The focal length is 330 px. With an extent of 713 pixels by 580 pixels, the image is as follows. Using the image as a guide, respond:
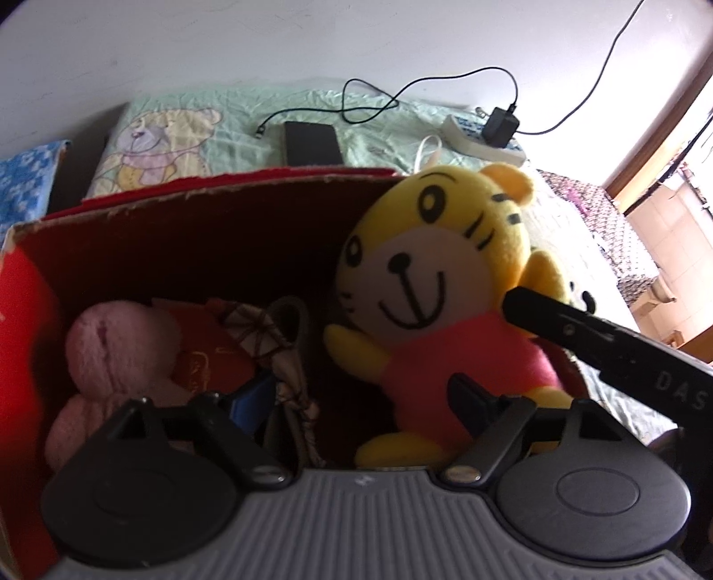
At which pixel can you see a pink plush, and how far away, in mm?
(116, 353), 116 mm

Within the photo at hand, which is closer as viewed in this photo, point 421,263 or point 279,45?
point 421,263

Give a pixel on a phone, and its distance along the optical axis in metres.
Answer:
[312, 142], 0.392 metres

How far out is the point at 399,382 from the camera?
16.8 cm

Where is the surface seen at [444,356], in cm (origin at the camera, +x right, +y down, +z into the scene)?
(3.7, 2.9, 15.6)

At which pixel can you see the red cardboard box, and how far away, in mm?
(201,231), 166 mm

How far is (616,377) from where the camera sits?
84 millimetres

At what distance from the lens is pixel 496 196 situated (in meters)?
0.151

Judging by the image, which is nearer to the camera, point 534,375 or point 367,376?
point 534,375

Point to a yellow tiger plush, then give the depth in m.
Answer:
[428,285], 0.158 m

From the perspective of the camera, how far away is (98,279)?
15.4 cm

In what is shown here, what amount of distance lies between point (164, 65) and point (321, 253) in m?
0.457

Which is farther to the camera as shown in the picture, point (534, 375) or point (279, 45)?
point (279, 45)

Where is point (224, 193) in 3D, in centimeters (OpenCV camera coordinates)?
(-7.3, -5.3, 15.3)

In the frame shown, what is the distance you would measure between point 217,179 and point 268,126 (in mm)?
308

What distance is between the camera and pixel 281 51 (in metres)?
0.421

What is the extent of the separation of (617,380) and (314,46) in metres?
0.587

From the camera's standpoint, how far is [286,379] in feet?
0.609

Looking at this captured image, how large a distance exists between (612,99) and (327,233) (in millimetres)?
1099

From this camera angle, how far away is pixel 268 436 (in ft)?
0.564

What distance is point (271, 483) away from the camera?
56 mm
